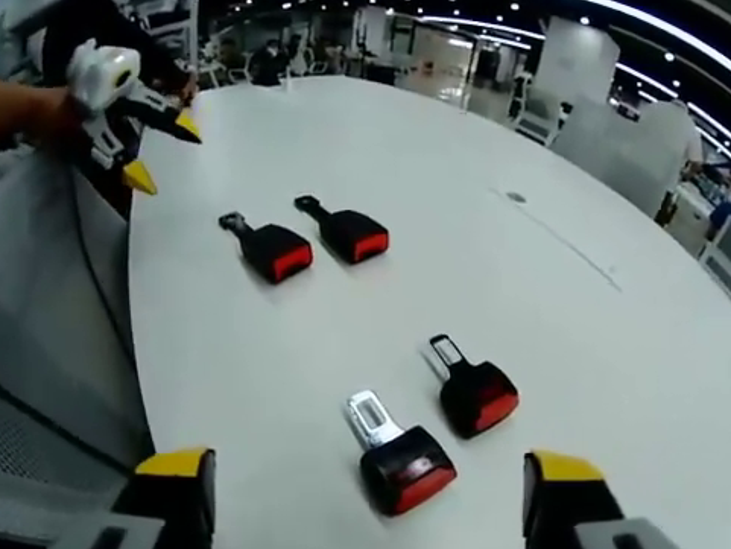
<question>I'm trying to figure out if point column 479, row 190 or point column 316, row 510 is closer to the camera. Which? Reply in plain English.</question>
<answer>I'd say point column 316, row 510.</answer>
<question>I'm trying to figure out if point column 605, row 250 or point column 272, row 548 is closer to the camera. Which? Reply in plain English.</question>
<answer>I'd say point column 272, row 548.</answer>
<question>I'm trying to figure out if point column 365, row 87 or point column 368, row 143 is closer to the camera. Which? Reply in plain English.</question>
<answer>I'd say point column 368, row 143.</answer>
